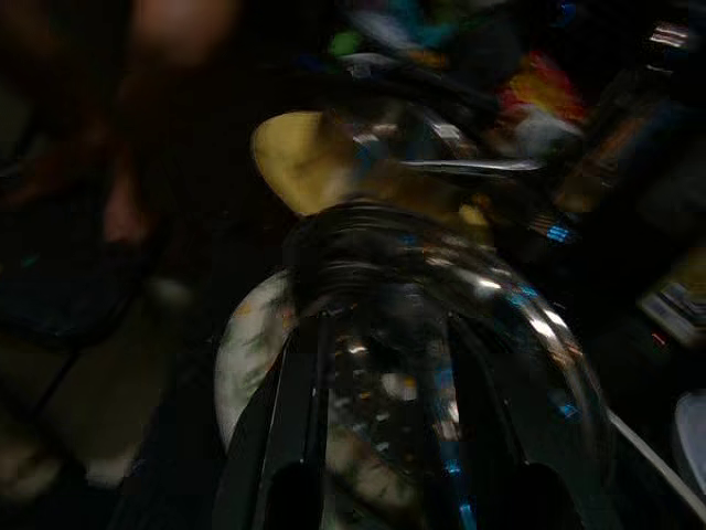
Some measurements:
- how much farther pixel x=179, y=64 is than pixel x=365, y=322 (cm): 41.2
- how much farther pixel x=357, y=319 is than pixel x=298, y=404 (cm): 12.3
- pixel x=179, y=64 to pixel x=691, y=169 dist (cm): 61.5
- distance from pixel x=365, y=322 to pixel x=357, y=319 (cm): 0.4
- nearer item, pixel x=691, y=169 vs pixel x=585, y=364: pixel x=585, y=364
